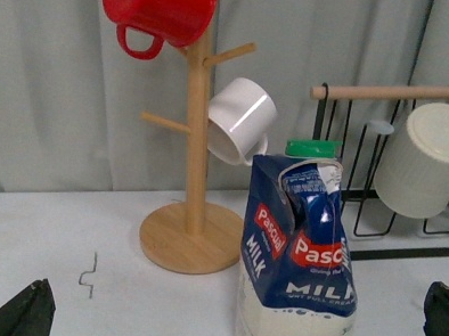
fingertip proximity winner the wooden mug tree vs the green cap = The green cap.
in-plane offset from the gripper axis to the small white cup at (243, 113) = 1.8 in to the right; 3.7 in down.
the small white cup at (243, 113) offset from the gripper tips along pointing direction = 14.0 in.
